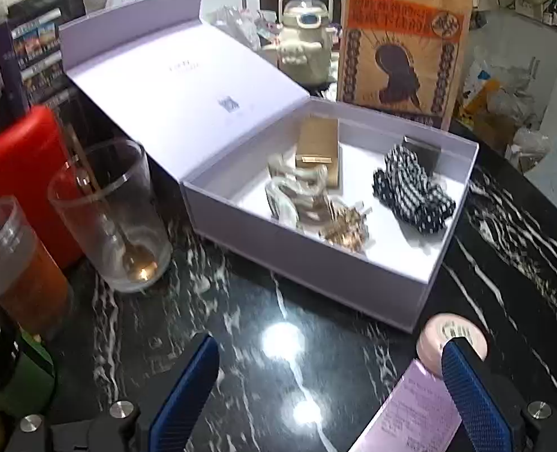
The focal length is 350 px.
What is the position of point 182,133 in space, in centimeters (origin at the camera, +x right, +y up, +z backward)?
(-9.6, 9.1, -32.3)

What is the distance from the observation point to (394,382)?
0.209m

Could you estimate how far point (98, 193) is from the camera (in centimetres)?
21.0

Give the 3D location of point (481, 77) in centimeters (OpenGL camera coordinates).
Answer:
(119.3, 93.5, -169.2)

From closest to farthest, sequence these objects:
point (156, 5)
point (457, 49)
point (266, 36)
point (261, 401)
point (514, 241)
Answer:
point (261, 401), point (514, 241), point (457, 49), point (156, 5), point (266, 36)

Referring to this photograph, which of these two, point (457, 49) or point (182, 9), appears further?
point (182, 9)

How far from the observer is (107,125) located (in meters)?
0.382

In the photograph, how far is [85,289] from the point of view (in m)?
0.291

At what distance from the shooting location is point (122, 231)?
0.241 meters

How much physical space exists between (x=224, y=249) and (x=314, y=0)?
1.551 feet

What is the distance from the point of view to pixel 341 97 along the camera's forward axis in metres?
0.408

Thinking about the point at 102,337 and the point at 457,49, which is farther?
the point at 457,49

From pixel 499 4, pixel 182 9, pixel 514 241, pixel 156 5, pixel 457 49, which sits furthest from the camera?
pixel 499 4

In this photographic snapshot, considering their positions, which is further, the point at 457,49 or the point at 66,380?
the point at 457,49

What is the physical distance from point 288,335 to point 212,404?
2.98 inches

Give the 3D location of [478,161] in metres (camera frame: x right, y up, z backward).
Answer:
(0.264, 0.091, -0.401)

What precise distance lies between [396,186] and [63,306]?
328 mm

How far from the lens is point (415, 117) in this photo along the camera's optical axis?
400 millimetres

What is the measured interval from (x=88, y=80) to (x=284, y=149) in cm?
25.1

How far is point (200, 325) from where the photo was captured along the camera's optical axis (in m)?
0.258

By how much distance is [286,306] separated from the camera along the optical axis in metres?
0.265

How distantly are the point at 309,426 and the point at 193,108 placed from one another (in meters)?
0.311

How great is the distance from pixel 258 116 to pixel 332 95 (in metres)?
0.235
